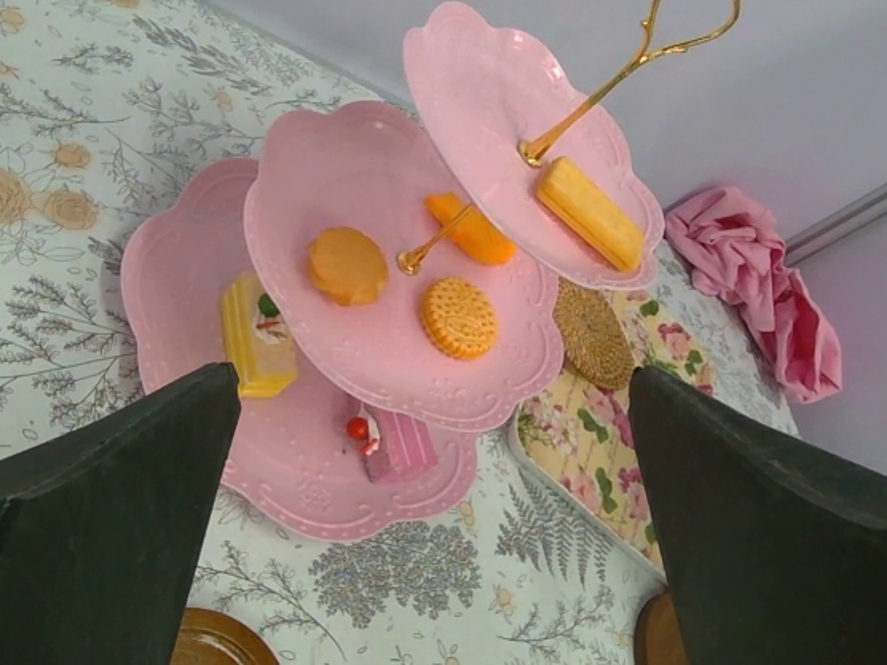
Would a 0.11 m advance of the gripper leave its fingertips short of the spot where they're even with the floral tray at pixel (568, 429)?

yep

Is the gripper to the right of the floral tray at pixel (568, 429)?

nope

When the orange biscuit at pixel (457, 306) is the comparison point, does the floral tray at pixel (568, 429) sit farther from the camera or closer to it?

farther

